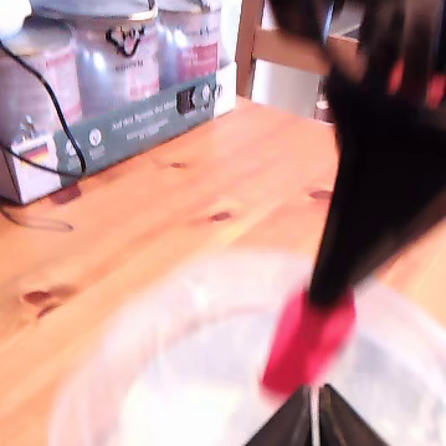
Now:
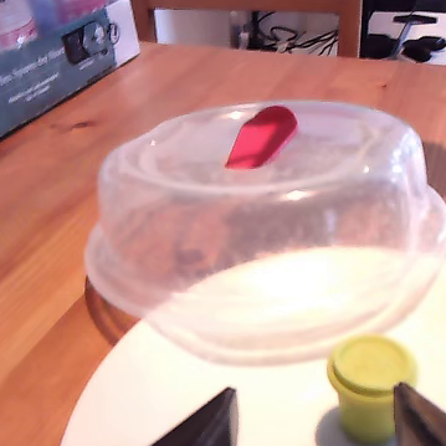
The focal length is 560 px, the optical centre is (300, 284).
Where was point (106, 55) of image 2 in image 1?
[207, 108]
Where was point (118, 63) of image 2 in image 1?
[215, 115]
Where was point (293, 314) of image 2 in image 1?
hidden
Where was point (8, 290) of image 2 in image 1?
[99, 289]
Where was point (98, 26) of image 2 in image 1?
[207, 87]
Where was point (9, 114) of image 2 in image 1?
[124, 147]
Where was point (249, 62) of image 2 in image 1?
[319, 136]
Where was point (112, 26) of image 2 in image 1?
[217, 87]
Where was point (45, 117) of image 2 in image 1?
[150, 151]
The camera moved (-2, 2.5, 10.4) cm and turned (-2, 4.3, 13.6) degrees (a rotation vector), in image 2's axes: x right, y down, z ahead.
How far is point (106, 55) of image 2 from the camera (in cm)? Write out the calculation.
In image 1: (207, 108)
Lens distortion: small
Corrected for the turn = (207, 108) rotated by (2, -4.3, -13.6) degrees = (120, 116)
Shift in y = 116 - 55 = 61 px
Pixels from centre = 116 - 284 = -168 px
Depth = (focal length * move down - pixels from centre * move ahead) / shift = (560 * 2.5 - (-168) * 10.4) / 61 = (1400 - (-1747.2)) / 61 = 3147.2 / 61 = 51.6 cm
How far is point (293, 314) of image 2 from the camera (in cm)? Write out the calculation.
In image 1: hidden, so can't triangulate
Depth by eye ≈ 25.5 cm
